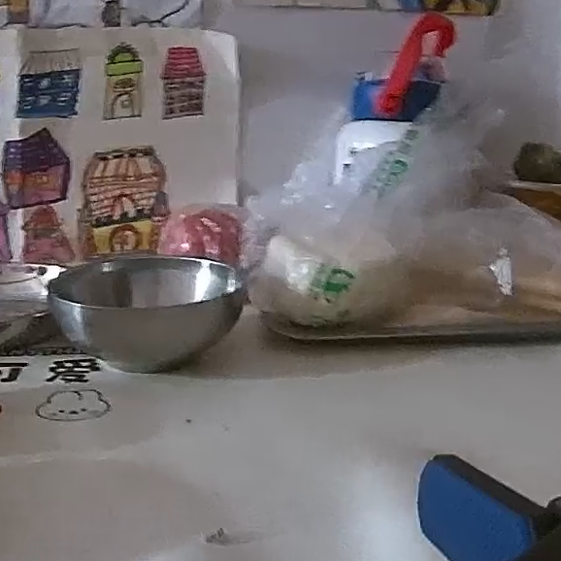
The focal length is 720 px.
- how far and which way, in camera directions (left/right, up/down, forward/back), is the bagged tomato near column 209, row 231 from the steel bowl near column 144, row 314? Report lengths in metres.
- 0.042 meters to the right, 0.059 meters up and 0.143 meters forward
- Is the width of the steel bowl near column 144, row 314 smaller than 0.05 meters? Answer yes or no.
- no
